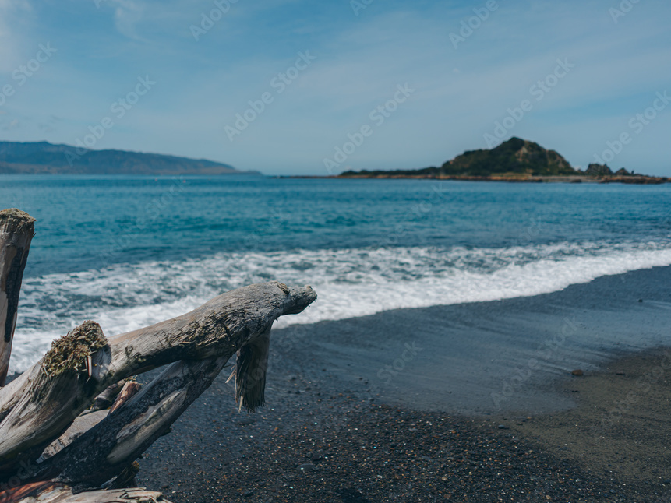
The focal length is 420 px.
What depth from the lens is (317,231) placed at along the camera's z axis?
25353 millimetres

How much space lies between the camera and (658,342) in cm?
800

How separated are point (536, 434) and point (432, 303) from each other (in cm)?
561

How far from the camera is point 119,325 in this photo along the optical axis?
8.60 metres

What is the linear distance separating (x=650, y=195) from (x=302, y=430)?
262ft

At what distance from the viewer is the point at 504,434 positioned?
5008 mm

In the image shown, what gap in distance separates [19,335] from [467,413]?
8.17m

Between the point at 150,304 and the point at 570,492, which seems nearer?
the point at 570,492

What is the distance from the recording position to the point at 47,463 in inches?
119

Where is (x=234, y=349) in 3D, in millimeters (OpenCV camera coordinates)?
(-800, 777, 3315)

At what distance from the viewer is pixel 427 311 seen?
10.0m

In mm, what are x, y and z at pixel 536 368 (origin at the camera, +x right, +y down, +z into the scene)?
(3172, 1858, 6852)

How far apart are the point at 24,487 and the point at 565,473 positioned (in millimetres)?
4698

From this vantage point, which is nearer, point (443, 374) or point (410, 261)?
point (443, 374)

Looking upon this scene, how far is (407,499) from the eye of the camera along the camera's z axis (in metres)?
3.93

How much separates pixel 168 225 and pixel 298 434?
84.0 ft

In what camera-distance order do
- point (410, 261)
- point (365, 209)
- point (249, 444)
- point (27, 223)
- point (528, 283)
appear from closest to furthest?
point (27, 223) → point (249, 444) → point (528, 283) → point (410, 261) → point (365, 209)

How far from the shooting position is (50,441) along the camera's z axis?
2886 millimetres

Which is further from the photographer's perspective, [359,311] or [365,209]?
[365,209]

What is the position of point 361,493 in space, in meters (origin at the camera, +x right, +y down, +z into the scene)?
(0.24, 2.29, 4.02)

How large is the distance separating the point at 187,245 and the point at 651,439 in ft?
60.6

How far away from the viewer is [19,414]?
2.77 m

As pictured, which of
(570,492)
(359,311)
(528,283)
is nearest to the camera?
(570,492)
